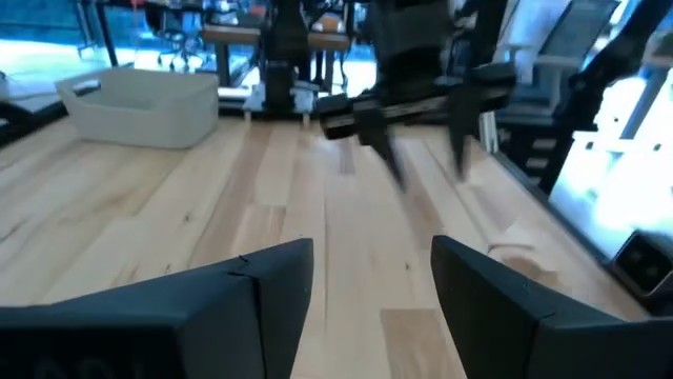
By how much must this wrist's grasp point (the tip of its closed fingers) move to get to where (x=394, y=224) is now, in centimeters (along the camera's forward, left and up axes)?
(26.8, -5.0, -1.6)

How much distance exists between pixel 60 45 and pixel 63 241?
4621mm

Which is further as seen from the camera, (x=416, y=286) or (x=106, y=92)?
(x=106, y=92)

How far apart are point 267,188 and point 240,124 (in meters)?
0.23

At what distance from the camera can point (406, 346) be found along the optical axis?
0.809 feet

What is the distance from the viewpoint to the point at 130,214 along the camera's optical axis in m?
0.36

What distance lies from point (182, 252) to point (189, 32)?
3.84 metres

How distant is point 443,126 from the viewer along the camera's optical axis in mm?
665

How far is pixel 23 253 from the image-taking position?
30.0 centimetres

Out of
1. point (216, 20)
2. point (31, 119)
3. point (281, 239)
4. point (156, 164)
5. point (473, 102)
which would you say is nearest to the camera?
point (473, 102)

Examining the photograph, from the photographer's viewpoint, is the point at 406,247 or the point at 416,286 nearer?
the point at 416,286

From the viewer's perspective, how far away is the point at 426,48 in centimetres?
26.8

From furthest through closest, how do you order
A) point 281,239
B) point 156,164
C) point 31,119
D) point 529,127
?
point 529,127, point 31,119, point 156,164, point 281,239

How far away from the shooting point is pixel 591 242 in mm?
370

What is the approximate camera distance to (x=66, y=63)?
3.45 m

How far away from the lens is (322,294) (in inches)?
11.20

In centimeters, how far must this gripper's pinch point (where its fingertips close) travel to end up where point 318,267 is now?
20.9

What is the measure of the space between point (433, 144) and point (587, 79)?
345 mm

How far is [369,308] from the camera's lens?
275 millimetres

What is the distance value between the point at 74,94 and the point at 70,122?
8.2 centimetres

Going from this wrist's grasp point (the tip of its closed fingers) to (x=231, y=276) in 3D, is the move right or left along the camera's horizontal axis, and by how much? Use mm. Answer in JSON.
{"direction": "left", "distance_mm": 31}

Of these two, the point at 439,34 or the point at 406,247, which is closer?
the point at 439,34

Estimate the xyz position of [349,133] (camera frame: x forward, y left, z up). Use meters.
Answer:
(0.351, -0.010, 0.061)

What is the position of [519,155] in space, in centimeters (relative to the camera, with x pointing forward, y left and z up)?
(69.0, -36.6, 7.6)

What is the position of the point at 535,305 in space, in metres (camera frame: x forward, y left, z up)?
(0.062, -0.036, -0.021)

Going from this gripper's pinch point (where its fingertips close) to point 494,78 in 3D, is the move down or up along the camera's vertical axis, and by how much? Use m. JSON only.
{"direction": "up", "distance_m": 0.116}

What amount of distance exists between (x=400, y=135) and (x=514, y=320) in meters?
0.57
